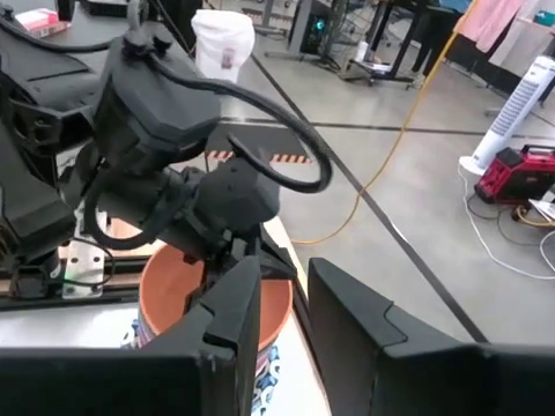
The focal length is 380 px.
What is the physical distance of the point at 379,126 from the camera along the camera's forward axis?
334.6 centimetres

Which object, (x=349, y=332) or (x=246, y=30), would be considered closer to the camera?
(x=349, y=332)

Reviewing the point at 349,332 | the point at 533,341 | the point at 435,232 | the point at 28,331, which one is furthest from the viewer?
the point at 435,232

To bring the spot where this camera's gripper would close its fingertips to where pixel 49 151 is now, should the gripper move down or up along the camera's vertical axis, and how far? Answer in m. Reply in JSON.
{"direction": "up", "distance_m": 0.067}

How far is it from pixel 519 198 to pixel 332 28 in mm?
2541

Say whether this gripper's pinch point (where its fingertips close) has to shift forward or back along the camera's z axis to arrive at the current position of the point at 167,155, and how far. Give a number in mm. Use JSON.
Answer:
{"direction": "forward", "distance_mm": 133}

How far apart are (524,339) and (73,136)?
6.864 ft

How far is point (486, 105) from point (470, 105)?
0.284m

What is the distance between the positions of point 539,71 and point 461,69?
299.1 cm

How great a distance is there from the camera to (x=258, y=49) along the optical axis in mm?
4182

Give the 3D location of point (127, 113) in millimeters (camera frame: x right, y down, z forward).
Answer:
(-94, -59, 225)

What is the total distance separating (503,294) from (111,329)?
208.3 centimetres

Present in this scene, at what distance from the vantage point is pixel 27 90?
0.945ft

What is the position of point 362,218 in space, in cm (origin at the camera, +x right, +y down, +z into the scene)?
(49.3, 6.5, 223.8)

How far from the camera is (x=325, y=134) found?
2949 millimetres

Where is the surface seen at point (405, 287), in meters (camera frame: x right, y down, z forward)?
(0.619, 0.387, 1.870)

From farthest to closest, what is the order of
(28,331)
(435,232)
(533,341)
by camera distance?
(435,232), (533,341), (28,331)

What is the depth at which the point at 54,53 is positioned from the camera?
33.3cm

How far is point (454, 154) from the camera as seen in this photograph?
3332 mm

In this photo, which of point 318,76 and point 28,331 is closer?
point 28,331

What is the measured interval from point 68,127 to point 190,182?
0.106 m

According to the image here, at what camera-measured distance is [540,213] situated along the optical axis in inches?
102.52

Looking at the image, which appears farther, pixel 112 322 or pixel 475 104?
pixel 475 104

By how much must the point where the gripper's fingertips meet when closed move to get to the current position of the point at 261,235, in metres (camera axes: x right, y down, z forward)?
(-0.017, 0.008, 0.254)

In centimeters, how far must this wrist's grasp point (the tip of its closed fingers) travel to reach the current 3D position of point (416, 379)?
6.0

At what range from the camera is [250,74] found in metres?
3.574

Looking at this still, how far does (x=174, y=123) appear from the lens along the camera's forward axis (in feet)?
0.729
